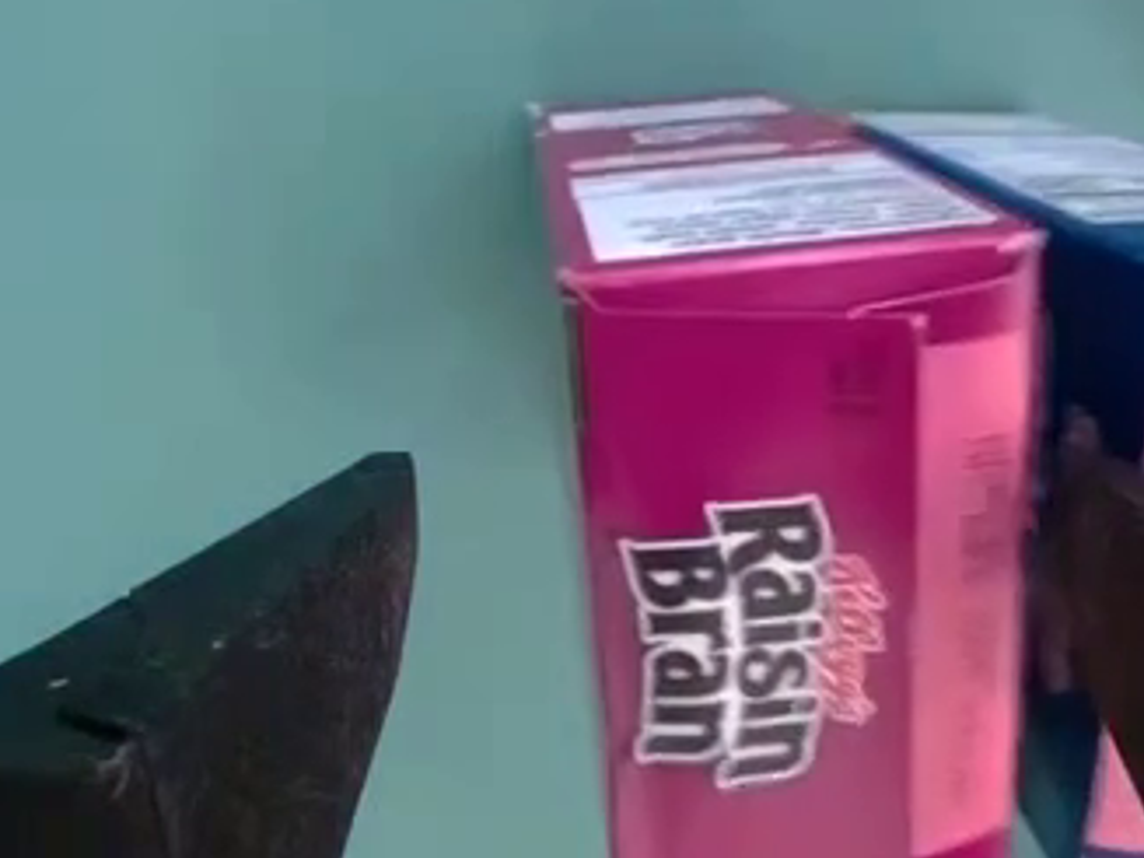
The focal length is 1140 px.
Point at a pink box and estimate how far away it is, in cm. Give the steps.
Pixel: (788, 485)
Endpoints: (582, 522), (1031, 477)
Apparent size = √((1031 - 582)² + (522 - 477)²) = 451 px
Actual size ≈ 4.7 cm
Depth = focal length × actual size / apparent size = 1140 × 4.7 / 451 = 11.9 cm
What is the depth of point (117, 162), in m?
0.214
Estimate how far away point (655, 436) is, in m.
0.112
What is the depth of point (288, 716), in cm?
7.6
